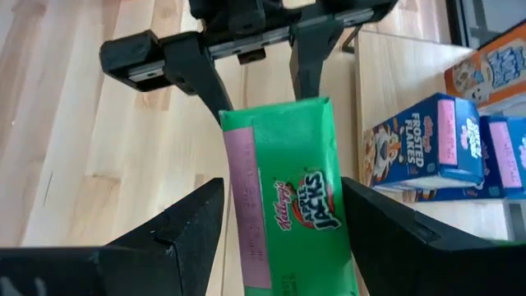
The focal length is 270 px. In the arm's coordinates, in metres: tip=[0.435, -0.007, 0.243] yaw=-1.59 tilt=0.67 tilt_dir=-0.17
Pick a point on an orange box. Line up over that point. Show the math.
Orange box: pixel (486, 78)
Where the gripper would land: (287, 192)
Error right in the picture ≈ 0.280 m
Error up in the picture ≈ 0.160 m
Picture right, in the arm's axes = (cos(yaw), sin(yaw)) = (cos(-1.59), sin(-1.59)) = (-0.019, -1.000)
Picture up, in the arm's axes = (-sin(yaw), cos(yaw)) = (1.000, -0.019)
Move = error right * picture right + error up * picture up = 0.280 * (-0.019, -1.000) + 0.160 * (1.000, -0.019) = (0.155, -0.283) m
Goal = tip + move = (0.435, -0.007) + (0.155, -0.283) = (0.590, -0.290) m
Distance to move = sqrt(0.155^2 + (-0.283)^2) = 0.323 m
Lined up before moving (within 0.02 m)? 0.323 >= 0.02, so no
